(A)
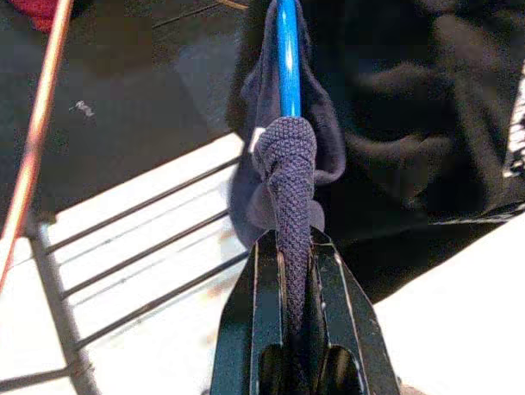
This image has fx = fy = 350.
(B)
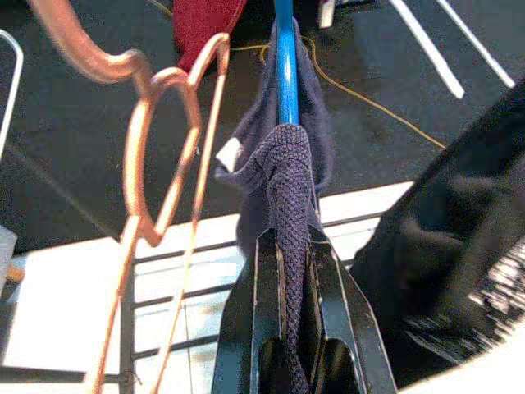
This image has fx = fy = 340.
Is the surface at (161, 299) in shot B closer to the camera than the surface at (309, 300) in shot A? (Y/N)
N
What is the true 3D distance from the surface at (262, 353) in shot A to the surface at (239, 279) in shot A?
19mm
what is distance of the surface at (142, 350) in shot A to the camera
754mm
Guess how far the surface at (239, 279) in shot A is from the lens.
78mm
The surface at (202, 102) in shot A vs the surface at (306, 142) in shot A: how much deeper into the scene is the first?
953mm
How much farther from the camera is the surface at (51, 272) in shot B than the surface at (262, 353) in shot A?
784mm
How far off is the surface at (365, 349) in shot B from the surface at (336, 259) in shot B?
22mm
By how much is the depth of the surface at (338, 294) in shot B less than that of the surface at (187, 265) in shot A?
749mm
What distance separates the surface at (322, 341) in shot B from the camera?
67mm
